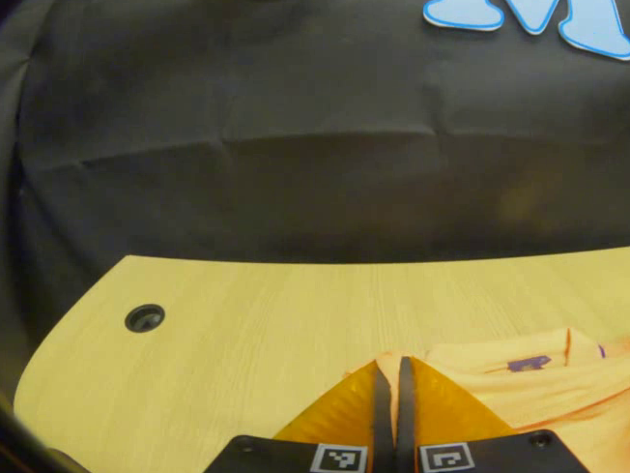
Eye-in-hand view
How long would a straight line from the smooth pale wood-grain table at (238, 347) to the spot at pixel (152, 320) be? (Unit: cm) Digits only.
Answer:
12.6
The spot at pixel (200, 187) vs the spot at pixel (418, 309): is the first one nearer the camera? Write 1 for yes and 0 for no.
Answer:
0
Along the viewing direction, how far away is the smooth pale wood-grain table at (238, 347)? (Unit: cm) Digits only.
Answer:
28.4
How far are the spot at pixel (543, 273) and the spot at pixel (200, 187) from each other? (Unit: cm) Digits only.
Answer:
52.1
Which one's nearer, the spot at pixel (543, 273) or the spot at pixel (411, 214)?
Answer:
spot at pixel (543, 273)
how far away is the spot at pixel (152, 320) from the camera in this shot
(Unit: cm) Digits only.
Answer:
32.2
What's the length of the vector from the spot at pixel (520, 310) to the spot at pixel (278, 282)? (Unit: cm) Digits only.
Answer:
28.9
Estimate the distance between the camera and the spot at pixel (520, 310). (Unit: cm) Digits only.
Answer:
27.3
